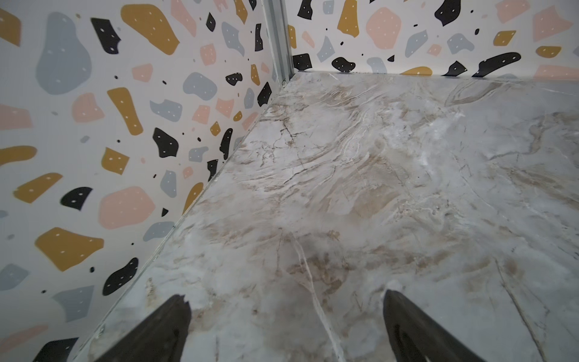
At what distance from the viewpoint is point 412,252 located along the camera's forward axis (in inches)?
7.54

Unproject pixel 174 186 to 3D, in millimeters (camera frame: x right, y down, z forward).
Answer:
(-170, -2, 309)

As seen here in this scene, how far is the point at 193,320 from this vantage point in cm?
19.4

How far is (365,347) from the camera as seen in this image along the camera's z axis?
0.16m

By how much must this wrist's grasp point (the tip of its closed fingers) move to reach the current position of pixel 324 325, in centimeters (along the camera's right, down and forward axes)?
(3.2, 5.8, 7.7)

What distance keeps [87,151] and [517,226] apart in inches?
16.91

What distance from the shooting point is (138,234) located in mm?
280

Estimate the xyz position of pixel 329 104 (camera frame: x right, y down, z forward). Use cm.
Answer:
(7.4, -13.5, 35.0)

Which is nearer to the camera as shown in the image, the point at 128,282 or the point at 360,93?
the point at 128,282

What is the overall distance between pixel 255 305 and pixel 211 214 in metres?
0.12

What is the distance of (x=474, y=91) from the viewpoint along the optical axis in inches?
11.96

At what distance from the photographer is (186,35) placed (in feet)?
0.89

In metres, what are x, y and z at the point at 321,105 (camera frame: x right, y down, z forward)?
(0.062, -0.134, 0.352)

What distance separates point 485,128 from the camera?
25.9 centimetres

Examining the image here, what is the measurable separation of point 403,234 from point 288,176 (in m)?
0.15

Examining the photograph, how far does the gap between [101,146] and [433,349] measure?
30.8cm

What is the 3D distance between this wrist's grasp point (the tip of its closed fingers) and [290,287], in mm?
106

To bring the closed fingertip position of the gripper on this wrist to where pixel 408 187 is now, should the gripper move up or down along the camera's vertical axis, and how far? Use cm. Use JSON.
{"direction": "up", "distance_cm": 5.2}

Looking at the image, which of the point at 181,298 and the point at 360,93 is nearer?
the point at 181,298

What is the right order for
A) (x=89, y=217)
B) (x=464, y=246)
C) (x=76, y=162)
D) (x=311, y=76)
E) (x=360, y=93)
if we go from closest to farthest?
(x=464, y=246) < (x=76, y=162) < (x=89, y=217) < (x=360, y=93) < (x=311, y=76)

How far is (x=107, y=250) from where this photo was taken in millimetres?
251

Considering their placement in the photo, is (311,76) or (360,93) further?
(311,76)

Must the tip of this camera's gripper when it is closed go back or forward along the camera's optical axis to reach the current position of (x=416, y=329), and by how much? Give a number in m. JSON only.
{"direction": "back", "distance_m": 0.024}

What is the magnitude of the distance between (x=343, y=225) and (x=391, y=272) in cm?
5.9

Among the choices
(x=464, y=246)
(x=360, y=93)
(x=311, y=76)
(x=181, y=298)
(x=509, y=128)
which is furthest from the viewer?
(x=311, y=76)

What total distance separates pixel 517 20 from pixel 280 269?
1.461 feet

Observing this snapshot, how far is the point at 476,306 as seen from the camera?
16.1cm
